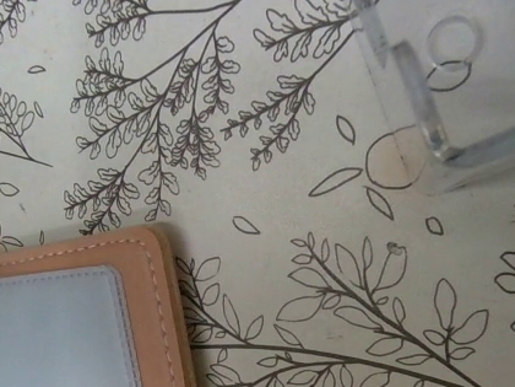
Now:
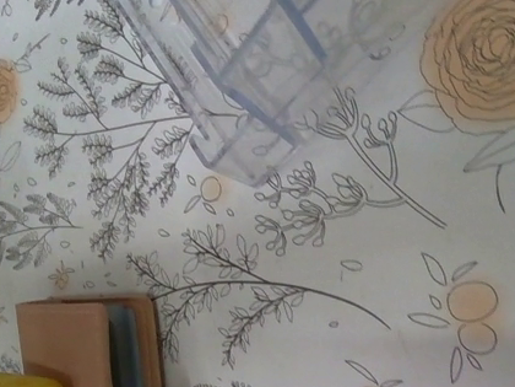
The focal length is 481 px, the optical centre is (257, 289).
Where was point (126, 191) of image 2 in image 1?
[169, 114]
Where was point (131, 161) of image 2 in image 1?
[193, 50]
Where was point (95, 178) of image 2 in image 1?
[95, 70]
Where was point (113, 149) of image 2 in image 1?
[152, 12]
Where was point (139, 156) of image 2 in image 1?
[215, 43]
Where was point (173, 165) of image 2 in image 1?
[304, 83]
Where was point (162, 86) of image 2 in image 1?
out of view
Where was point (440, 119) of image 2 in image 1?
out of view
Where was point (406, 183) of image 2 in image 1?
out of view
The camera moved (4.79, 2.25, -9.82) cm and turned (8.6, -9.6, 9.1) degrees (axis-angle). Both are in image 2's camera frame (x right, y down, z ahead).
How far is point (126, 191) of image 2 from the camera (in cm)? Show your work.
Match in image 1: (169, 114)
Lens distortion: small
With the camera's turn undone = (169, 114) rotated by (-8.6, 9.6, -9.1) degrees = (233, 203)
Disparity in x = 233 - 126 = 107 px
Pixels from centre = 233 - 257 = -24 px
Depth = (focal length · move right - pixels from centre · move ahead) / disparity = (481 · 4.79 - (-24) · (-9.82)) / 107 = (2303.99 - 235.68) / 107 = 2068.31 / 107 = 19.3 cm
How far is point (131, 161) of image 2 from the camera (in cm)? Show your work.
Match in image 1: (193, 50)
Lens distortion: small
With the camera's turn undone = (193, 50) rotated by (-8.6, 9.6, -9.1) degrees = (246, 142)
Disparity in x = 246 - 131 = 115 px
Pixels from centre = 246 - 257 = -11 px
Depth = (focal length · move right - pixels from centre · move ahead) / disparity = (481 · 4.79 - (-11) · (-9.82)) / 115 = (2303.99 - 108.02) / 115 = 2195.97 / 115 = 19.1 cm
